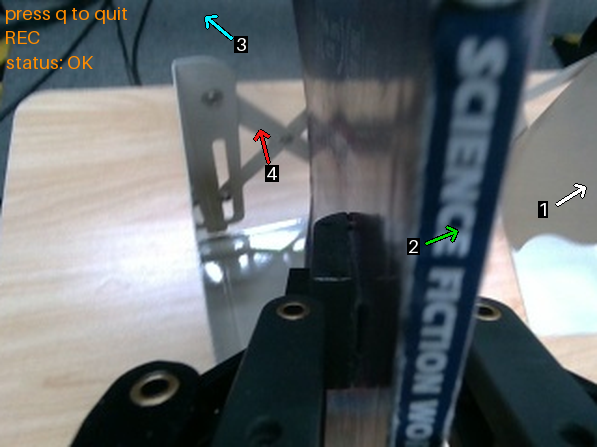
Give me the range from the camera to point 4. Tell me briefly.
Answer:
21.9 centimetres from the camera.
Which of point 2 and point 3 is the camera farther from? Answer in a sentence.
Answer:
It's point 3.
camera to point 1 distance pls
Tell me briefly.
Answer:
Approximately 23.2 centimetres.
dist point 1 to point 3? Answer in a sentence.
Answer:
I'd say 127.2 centimetres.
